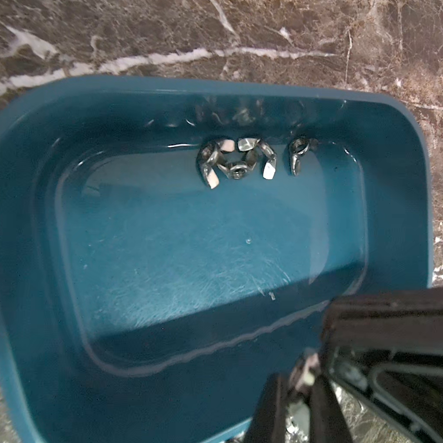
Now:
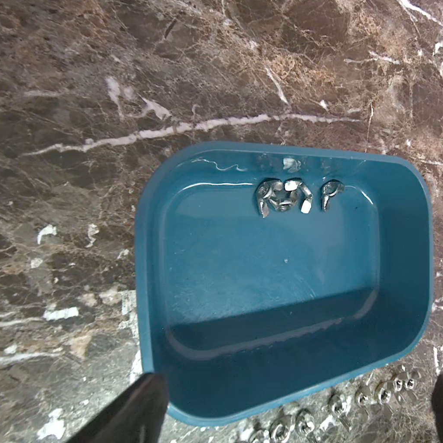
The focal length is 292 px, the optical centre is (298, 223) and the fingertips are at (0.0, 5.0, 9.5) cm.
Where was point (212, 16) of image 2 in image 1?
out of view
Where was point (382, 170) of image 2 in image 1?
[365, 116]
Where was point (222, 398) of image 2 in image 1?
[161, 430]
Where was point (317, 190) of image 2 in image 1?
[283, 149]
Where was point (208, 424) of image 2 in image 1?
out of view
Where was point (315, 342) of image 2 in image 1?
[291, 336]
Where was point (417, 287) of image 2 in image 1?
[413, 257]
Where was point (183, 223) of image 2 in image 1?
[97, 205]
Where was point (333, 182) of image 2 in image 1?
[303, 137]
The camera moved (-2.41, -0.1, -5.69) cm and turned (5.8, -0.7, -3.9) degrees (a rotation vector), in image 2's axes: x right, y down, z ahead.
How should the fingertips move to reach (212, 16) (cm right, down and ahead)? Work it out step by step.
Same point in image 1: out of view, so can't triangulate
Depth by eye: about 23.6 cm
Right of the camera: about -6.9 cm
Down from the camera: about -15.8 cm
Offset = (right, down, depth) - fingertips = (-6.9, -15.8, 23.6) - (0.0, 5.0, 9.5) = (-6.9, -20.8, 14.1) cm
Between the fingers? no
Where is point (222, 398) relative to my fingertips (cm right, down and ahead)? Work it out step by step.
Same point in image 1: (161, 430)
Lens distortion: small
With the camera's turn undone = (161, 430) rotated by (-5.8, 0.7, 3.9) degrees = (139, 466)
Disparity in x = 139 - 222 = -83 px
Pixels from centre = 139 - 298 = -159 px
Depth = (focal length * move right - pixels from centre * move ahead) / disparity = (292 * (-2.41) - (-159) * (-5.69)) / (-83) = (-703.72 - 904.71) / (-83) = -1608.43 / (-83) = 19.4 cm
Right of the camera: about -5.0 cm
Down from the camera: about 10.9 cm
Offset = (right, down, depth) - fingertips = (-5.0, 10.9, 19.4) - (0.0, 5.0, 9.5) = (-5.0, 5.9, 9.9) cm
Between the fingers? no
